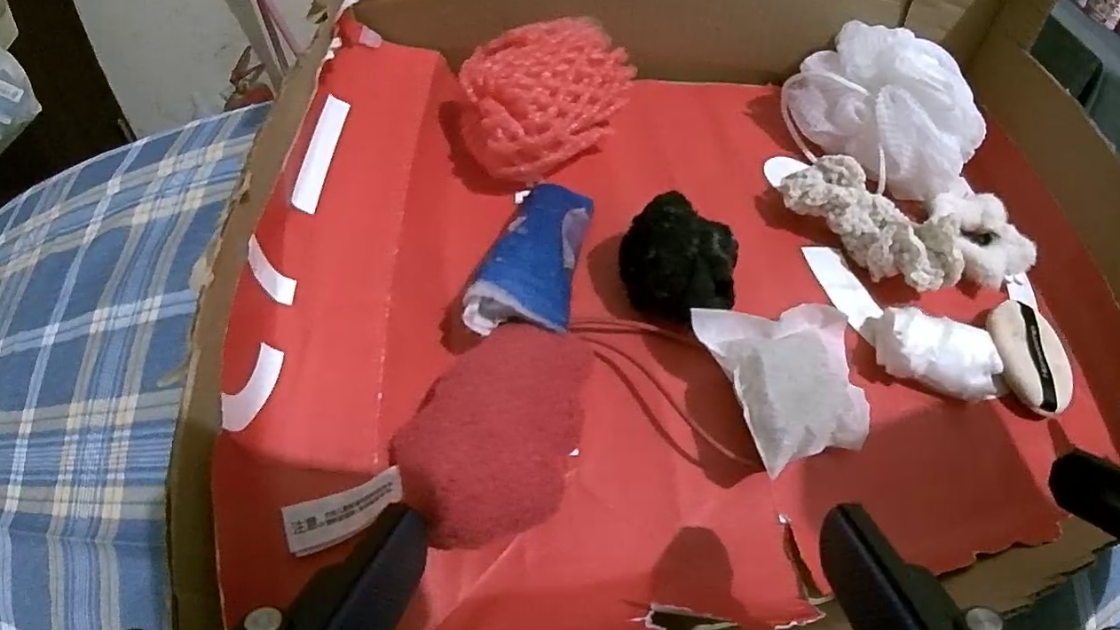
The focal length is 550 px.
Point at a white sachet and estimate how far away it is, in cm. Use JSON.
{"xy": [790, 389], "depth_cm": 15.3}
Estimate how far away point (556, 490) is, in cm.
13.6
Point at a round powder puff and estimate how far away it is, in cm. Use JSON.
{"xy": [1029, 354], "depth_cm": 17.8}
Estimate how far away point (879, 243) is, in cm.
19.1
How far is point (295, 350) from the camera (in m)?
0.14
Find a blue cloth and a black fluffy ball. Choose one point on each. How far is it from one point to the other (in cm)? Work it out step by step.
Blue cloth: pixel (537, 261), depth ≈ 15.9 cm
Black fluffy ball: pixel (679, 252), depth ≈ 16.1 cm
Difference in the image plane ≈ 4.3 cm
Depth difference = 16.1 − 15.9 = 0.2 cm
Distance = √(difference in the image plane² + depth difference²) = √(4.3² + 0.2²) = 4.3 cm
